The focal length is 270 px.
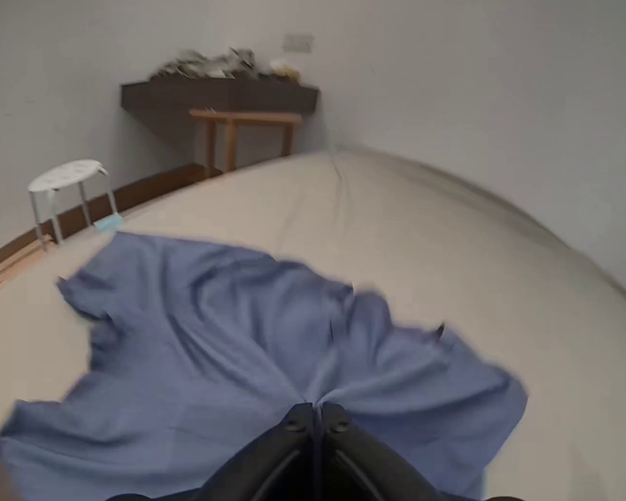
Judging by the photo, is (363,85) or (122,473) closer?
(122,473)

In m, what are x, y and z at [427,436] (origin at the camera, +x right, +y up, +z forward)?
(0.097, -0.154, 0.180)

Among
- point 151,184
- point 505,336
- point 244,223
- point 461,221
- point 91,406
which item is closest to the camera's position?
point 91,406

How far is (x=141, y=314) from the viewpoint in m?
0.231

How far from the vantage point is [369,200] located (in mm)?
633

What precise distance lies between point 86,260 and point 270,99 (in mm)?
969

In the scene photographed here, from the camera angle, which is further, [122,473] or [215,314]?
[215,314]

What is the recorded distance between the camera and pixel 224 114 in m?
0.834

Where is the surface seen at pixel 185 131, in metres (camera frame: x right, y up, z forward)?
(-0.899, 0.874, 1.720)

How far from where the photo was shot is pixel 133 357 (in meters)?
0.196

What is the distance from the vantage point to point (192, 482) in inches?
4.78

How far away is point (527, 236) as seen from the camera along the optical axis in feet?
2.534

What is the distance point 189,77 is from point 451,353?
1320mm

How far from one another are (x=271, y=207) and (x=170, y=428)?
405 millimetres

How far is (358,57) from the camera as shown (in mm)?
1144

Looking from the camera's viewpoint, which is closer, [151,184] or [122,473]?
[122,473]

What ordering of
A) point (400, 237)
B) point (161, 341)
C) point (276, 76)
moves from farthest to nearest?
point (276, 76)
point (400, 237)
point (161, 341)

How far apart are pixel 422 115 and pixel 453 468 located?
4.380ft

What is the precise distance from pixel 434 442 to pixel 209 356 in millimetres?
207

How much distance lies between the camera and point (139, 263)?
0.289m

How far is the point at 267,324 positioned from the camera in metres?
0.248

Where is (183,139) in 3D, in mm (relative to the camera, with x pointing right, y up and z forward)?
(-918, 823, 1748)

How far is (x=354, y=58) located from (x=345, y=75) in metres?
0.104
